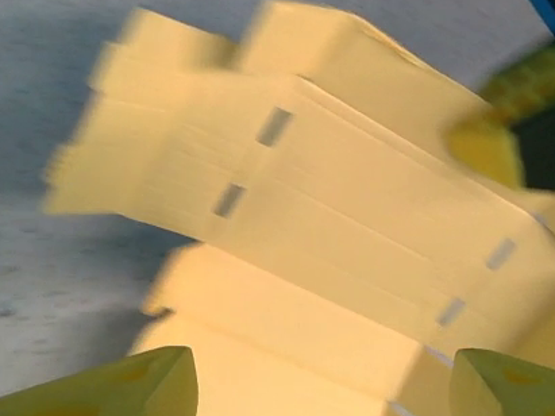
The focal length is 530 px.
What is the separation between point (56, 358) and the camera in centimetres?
26.4

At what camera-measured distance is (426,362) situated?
315 millimetres

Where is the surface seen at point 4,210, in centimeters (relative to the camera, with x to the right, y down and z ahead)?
(-14.0, 0.1, 28.0)

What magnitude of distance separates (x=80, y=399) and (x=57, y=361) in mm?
211

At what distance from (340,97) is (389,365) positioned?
0.168 m

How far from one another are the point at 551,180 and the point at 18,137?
10.84 inches

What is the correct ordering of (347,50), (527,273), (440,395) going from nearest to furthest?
(347,50), (527,273), (440,395)

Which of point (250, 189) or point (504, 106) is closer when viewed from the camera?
point (504, 106)

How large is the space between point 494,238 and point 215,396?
0.557ft

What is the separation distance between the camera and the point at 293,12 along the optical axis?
203 millimetres

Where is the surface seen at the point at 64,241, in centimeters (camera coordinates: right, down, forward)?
(-11.2, 1.7, 28.7)

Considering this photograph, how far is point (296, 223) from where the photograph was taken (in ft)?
0.907

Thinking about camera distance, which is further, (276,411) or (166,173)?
(276,411)

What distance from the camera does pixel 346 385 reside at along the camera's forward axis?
0.314 metres

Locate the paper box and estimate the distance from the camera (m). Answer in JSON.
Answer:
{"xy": [330, 196], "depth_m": 0.268}

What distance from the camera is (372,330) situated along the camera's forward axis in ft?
1.015

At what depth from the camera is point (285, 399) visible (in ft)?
0.978

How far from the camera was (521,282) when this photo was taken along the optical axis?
284 mm
